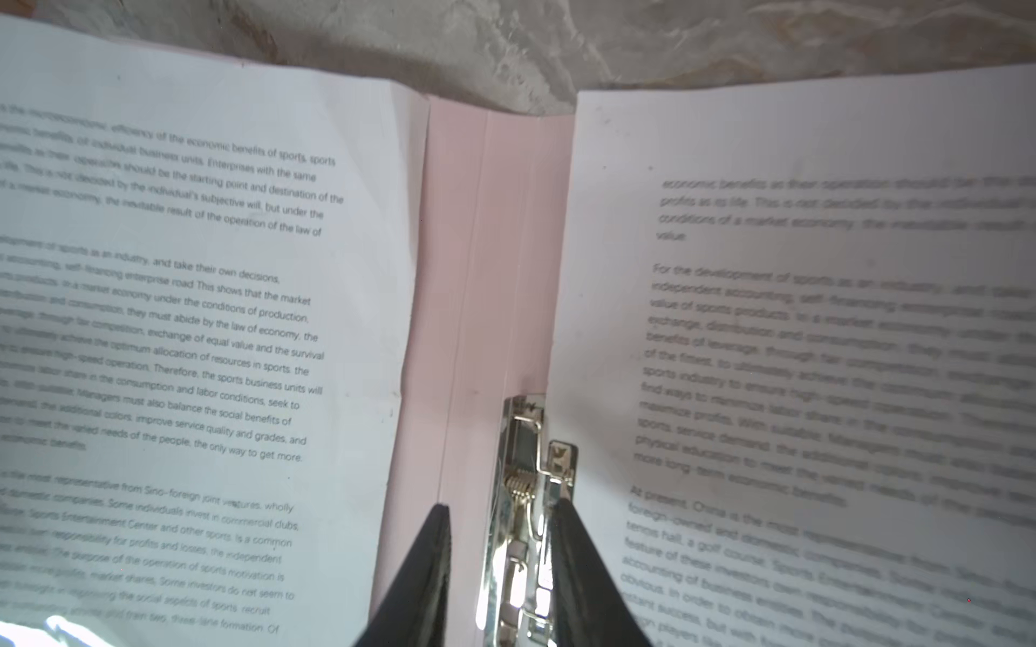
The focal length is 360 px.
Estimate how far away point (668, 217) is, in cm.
12.5
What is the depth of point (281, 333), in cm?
14.6
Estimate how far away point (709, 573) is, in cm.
11.5
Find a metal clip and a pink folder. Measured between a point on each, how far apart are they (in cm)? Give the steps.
Metal clip: at (534, 479), depth ~ 13.4 cm
Pink folder: at (498, 158), depth ~ 14.7 cm
Offset in the image plane ~ 11.8 cm
Depth offset = 14.7 - 13.4 = 1.3 cm
Total distance = sqrt(offset in the image plane**2 + depth offset**2) = sqrt(11.8**2 + 1.3**2) = 11.9 cm
